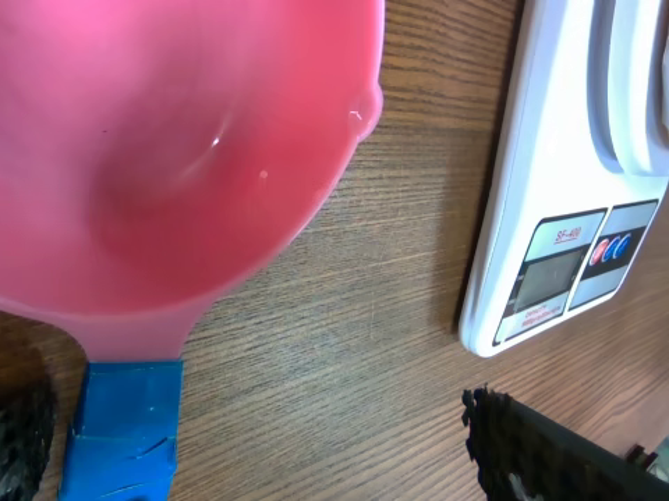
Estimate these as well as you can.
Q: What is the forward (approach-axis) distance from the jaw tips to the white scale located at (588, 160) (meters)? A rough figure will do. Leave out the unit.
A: 0.10
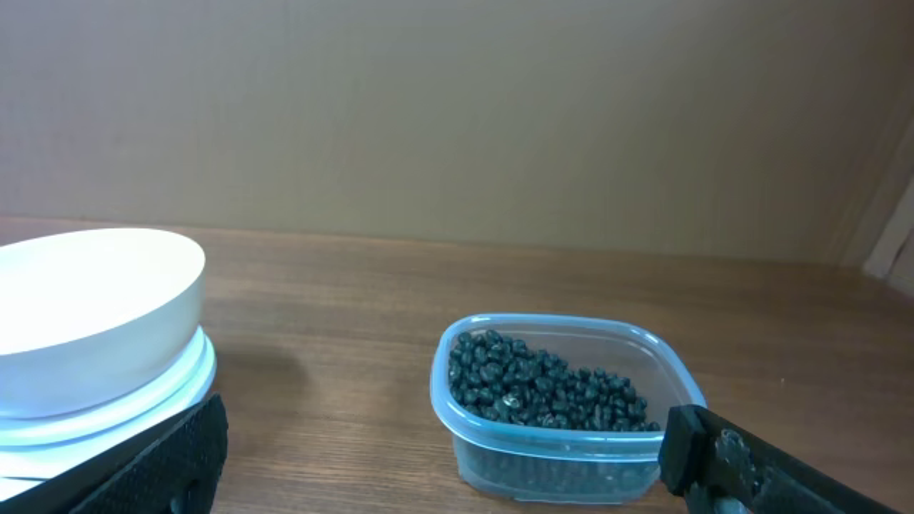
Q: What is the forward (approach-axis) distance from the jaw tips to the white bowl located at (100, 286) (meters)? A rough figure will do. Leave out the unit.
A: 0.25
